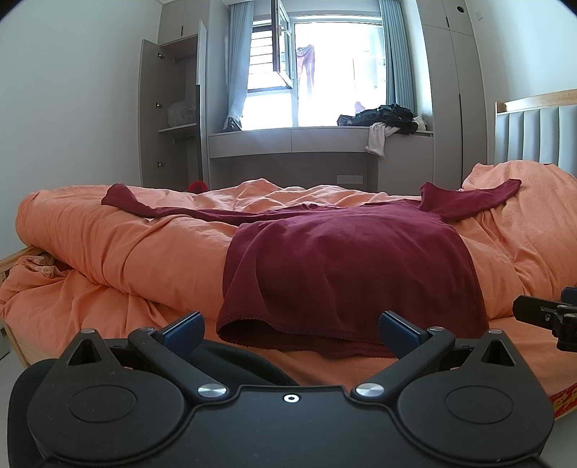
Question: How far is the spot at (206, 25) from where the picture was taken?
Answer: Looks like 62.9 in.

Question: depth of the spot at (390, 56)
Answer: 75.1 in.

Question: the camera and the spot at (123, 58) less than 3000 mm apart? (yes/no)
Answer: Yes.

